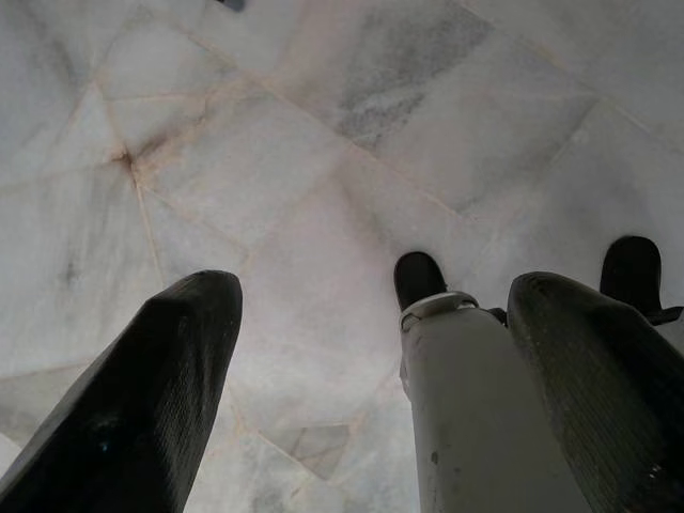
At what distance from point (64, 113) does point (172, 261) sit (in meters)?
0.313

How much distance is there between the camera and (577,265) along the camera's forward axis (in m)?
0.636

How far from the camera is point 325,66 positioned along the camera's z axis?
66.6 cm

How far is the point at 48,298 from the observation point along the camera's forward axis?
0.747 meters

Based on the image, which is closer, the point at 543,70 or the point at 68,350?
the point at 543,70

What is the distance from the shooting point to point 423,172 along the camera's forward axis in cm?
65.5

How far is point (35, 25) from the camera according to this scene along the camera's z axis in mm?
731

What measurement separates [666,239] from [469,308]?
0.487m

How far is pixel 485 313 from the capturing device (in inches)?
11.87

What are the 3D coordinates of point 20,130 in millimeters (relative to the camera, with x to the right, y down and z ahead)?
(-558, -214, 740)

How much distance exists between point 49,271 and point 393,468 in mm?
664

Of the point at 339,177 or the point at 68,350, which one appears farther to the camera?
the point at 68,350

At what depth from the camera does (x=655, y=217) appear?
2.036 ft

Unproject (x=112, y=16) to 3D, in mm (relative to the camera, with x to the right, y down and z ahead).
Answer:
(-384, -393, 709)

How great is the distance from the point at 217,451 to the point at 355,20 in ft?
2.369

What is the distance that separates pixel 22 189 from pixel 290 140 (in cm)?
47.9

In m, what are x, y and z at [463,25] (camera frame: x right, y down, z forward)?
(0.173, -0.342, 0.641)

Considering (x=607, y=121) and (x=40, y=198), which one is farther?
(x=40, y=198)

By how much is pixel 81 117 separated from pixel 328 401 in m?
0.623

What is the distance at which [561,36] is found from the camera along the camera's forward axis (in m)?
0.626

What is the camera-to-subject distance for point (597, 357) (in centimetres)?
6.9
